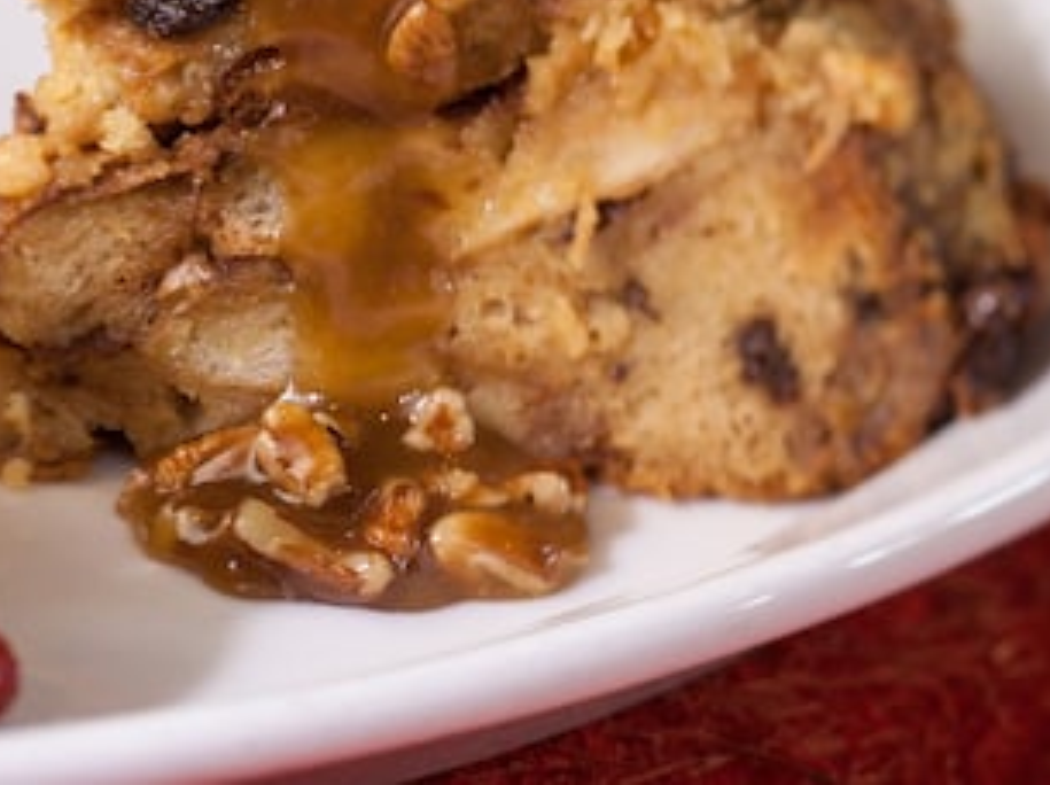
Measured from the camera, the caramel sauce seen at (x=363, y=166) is forty-six centimetres away.
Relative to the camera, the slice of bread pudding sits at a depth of forty-seven centimetres.
